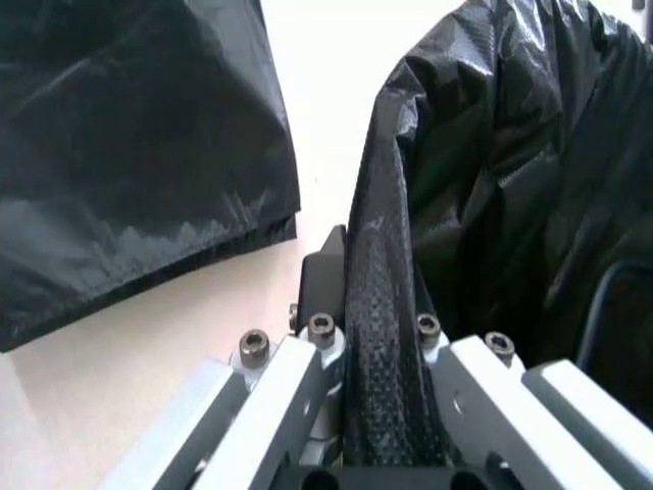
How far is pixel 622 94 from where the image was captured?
0.162 metres

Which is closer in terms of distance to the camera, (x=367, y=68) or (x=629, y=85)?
(x=629, y=85)

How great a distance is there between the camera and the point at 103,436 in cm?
33.8

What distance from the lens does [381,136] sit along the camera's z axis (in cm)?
11.7

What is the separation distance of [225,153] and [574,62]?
30.8 centimetres

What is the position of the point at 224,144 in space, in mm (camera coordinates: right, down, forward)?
(-109, -84, 361)

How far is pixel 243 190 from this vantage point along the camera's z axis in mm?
377

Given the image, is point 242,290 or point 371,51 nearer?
point 242,290

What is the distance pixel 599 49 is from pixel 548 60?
0.030 meters

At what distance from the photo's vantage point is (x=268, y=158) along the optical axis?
392 millimetres

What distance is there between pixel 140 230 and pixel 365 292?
293mm

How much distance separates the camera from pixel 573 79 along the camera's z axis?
0.513ft

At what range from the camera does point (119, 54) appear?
0.976 feet

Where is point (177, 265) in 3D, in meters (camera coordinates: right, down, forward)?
(-0.152, 0.015, 0.339)

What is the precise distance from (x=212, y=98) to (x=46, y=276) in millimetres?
192

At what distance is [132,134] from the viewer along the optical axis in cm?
30.9

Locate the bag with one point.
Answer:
(509, 153)

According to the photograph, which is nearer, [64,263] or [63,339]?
[64,263]
